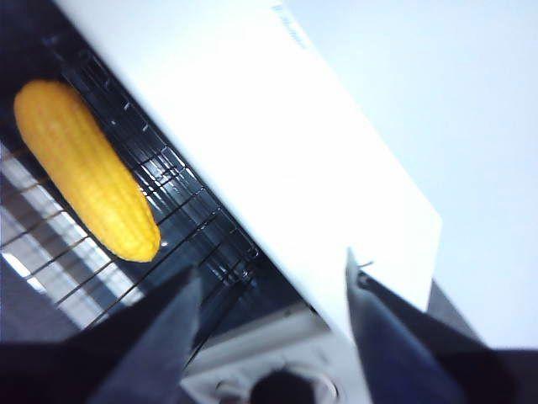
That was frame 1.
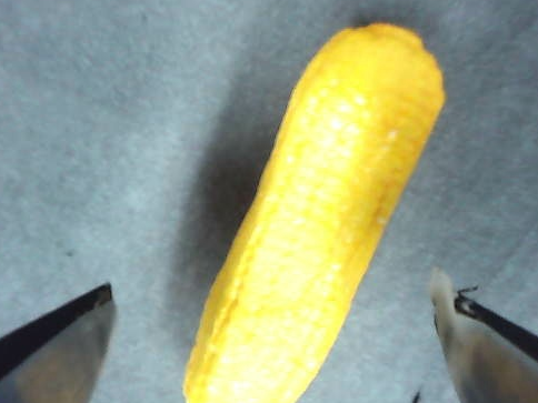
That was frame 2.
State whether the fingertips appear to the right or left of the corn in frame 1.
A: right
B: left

A

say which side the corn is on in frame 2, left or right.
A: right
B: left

A

